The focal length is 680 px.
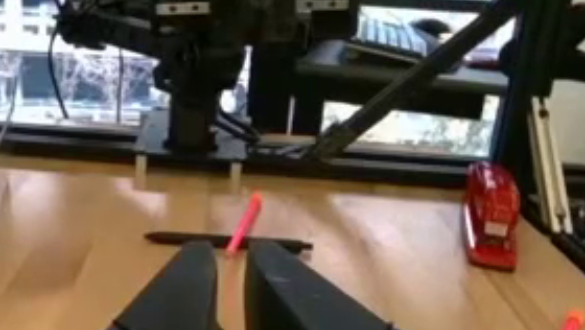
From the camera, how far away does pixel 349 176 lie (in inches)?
31.25

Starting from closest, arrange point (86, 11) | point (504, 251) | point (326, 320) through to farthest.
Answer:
point (326, 320)
point (504, 251)
point (86, 11)

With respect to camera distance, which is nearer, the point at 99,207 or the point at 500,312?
the point at 500,312

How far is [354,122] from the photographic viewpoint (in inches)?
30.66

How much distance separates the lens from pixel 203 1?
648 millimetres

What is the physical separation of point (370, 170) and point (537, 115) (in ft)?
0.598

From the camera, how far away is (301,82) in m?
1.143

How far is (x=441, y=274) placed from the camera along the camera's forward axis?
0.590 m

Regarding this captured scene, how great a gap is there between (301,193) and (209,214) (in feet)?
0.416

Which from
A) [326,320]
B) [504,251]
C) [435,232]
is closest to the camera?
[326,320]

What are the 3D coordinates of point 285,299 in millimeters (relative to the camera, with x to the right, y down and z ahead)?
(-1, 16, 84)

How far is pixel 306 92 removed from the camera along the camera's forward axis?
115.0 centimetres

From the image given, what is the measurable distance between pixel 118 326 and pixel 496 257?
0.577 m

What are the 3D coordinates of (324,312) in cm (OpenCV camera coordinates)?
(0.3, 1.7, 8.0)

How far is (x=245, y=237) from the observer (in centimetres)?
60.7

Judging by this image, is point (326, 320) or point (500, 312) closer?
point (326, 320)

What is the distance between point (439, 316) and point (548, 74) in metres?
0.362

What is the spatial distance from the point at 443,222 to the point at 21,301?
423 mm

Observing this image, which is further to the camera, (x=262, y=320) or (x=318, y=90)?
(x=318, y=90)

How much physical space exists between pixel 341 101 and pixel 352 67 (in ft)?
0.186

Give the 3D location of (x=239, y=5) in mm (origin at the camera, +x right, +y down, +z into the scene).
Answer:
(-47, -137, 580)

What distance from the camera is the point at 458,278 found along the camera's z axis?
58.5 cm

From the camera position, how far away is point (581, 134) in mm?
3316
